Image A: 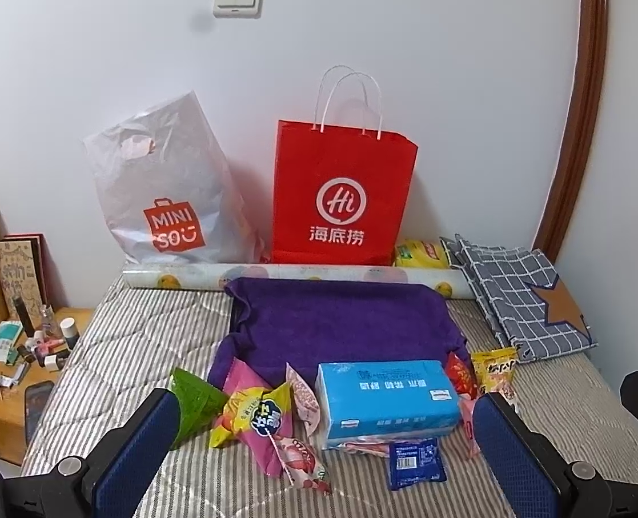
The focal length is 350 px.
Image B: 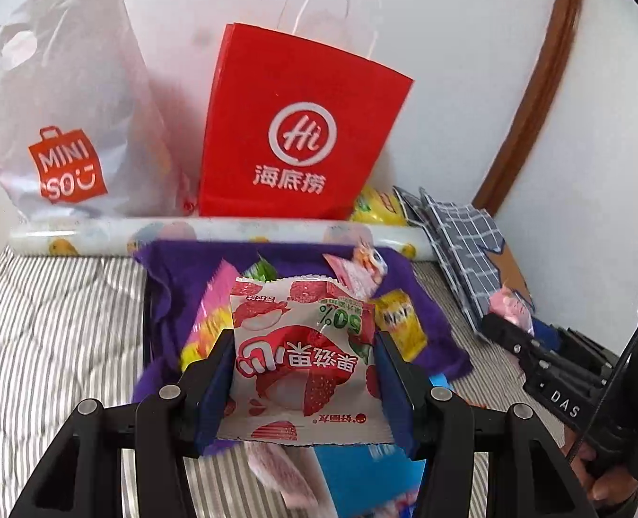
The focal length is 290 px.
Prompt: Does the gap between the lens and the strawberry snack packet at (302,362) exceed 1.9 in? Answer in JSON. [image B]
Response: {"estimate": true}

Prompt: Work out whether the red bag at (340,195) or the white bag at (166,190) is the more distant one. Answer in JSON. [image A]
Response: {"estimate": "red bag"}

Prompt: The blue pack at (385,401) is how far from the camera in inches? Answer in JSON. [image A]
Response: {"estimate_in": 13.4}

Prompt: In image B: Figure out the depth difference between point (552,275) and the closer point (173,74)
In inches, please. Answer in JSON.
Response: {"estimate_in": 8.3}

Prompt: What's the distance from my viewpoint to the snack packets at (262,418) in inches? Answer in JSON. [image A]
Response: {"estimate_in": 12.3}

